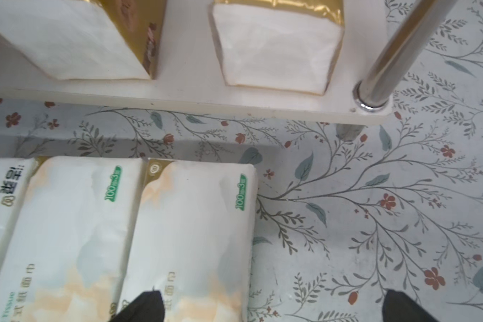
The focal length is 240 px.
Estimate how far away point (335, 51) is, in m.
0.158
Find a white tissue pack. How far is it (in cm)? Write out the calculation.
Position in the image: (191, 245)
Edges: (129, 257), (249, 267)
Size in the image = sqrt((249 - 129)**2 + (267 - 257)**2) = 120 px
True size ~ 8.8 cm
Distance from the camera = focal length * true size / size in the image = 240 * 8.8 / 120 = 17.6 cm
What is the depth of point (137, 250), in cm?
17.5
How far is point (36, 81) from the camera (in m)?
0.203
